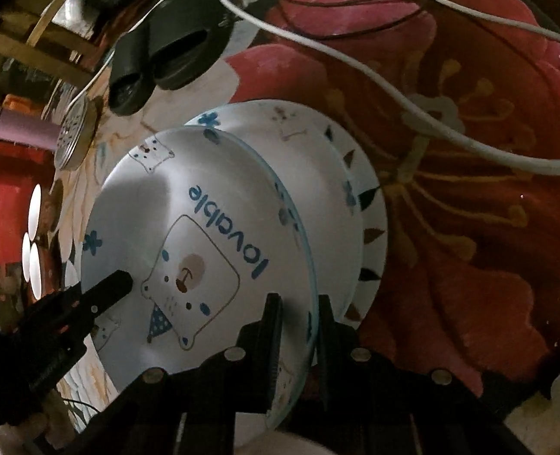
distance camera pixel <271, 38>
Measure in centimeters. Approx. 22.0 cm.
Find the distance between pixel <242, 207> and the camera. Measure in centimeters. Approx. 14.0 cm.
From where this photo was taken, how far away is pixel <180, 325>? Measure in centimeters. Approx. 15.6 cm.
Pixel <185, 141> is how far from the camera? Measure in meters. Approx. 0.139 m.
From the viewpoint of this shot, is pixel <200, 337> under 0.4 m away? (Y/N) Y.
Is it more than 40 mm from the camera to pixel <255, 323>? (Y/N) Y.
